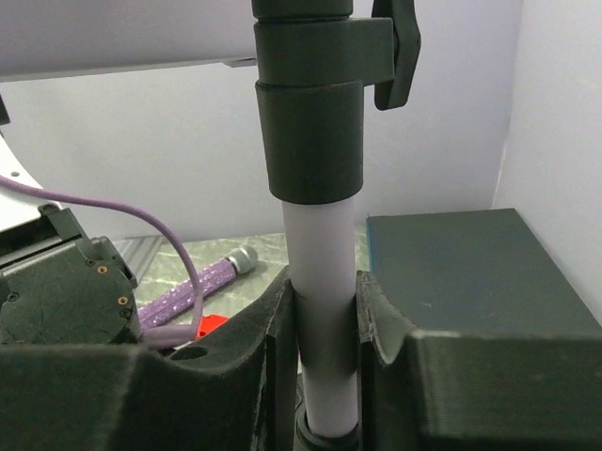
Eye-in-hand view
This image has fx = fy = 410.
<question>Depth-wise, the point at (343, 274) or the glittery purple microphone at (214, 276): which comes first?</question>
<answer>The point at (343, 274).</answer>
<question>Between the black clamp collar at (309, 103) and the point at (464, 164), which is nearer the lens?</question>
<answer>The black clamp collar at (309, 103).</answer>
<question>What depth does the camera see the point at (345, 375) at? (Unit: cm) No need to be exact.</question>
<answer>13 cm.</answer>
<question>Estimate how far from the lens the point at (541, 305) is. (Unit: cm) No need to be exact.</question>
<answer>53 cm.</answer>
